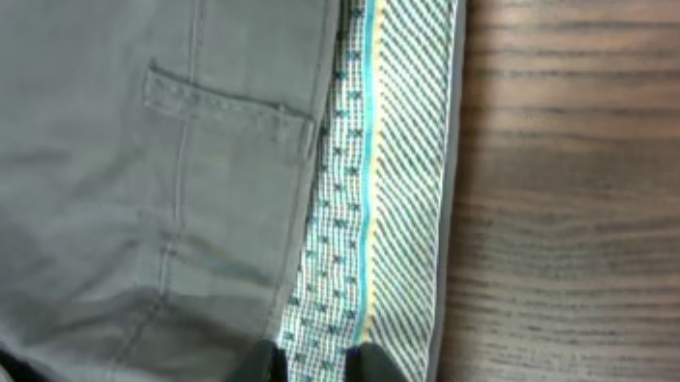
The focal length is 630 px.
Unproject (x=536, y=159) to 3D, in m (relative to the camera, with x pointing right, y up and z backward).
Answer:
(0.054, 0.009, -0.175)

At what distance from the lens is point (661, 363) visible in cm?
17.9

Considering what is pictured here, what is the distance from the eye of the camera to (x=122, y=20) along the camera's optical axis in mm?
201

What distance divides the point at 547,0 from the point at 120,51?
0.134 metres

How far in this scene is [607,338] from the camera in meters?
0.182

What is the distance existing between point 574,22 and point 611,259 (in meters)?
0.065

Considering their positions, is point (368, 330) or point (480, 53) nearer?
point (480, 53)

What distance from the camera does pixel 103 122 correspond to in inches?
8.37

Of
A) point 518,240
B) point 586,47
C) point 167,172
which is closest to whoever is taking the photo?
point 586,47

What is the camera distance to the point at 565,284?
0.182 metres

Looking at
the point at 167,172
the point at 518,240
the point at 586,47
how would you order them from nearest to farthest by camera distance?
the point at 586,47
the point at 518,240
the point at 167,172

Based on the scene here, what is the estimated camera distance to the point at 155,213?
0.216 m

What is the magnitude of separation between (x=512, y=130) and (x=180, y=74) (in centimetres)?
10.3

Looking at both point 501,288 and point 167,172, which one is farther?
point 167,172

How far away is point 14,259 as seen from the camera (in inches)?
9.76

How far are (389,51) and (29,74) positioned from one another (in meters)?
0.134

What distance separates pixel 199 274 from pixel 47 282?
0.241ft

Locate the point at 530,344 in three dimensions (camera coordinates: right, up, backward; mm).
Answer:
(56, -45, -190)

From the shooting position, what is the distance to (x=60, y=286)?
24.3cm

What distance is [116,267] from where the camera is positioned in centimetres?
23.2

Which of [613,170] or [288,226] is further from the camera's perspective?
[288,226]

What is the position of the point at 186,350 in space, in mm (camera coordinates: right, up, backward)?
(-55, -57, -228)

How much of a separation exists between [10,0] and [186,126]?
8.4 cm
